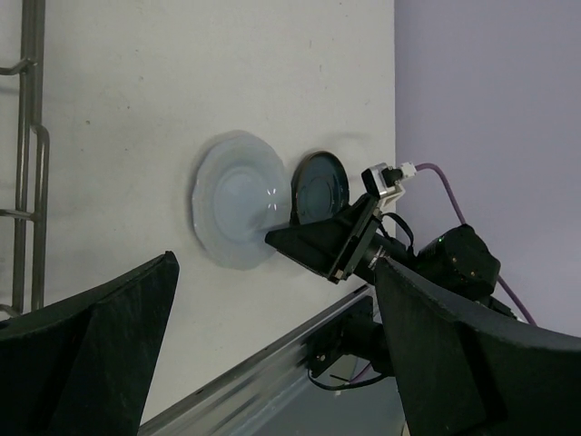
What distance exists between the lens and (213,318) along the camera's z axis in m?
0.395

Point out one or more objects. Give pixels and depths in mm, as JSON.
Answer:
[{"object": "blue plate", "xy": [231, 204], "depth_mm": 402}, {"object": "teal plate", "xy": [320, 186], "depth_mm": 527}]

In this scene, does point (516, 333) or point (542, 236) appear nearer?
point (516, 333)

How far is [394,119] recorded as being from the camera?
72.6 centimetres

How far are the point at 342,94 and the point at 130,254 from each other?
410 mm

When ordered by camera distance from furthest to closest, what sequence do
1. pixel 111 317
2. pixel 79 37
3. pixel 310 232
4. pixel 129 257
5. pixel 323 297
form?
pixel 323 297 → pixel 310 232 → pixel 129 257 → pixel 79 37 → pixel 111 317

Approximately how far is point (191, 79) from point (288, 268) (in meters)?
0.267

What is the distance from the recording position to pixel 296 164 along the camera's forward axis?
0.487 metres

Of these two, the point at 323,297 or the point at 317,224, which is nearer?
the point at 317,224

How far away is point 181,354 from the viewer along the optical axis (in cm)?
36.4

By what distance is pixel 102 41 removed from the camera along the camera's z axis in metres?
0.284

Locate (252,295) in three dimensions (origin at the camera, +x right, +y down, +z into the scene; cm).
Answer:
(-4.5, 9.3, 44.0)

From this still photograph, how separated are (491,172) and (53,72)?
0.697 meters

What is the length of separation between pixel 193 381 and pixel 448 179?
0.609 m

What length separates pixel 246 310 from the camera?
43.3cm

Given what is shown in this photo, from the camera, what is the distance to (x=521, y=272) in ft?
2.202

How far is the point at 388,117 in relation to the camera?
2.306 feet

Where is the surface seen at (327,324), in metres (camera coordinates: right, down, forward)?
(0.061, 0.166, 0.566)
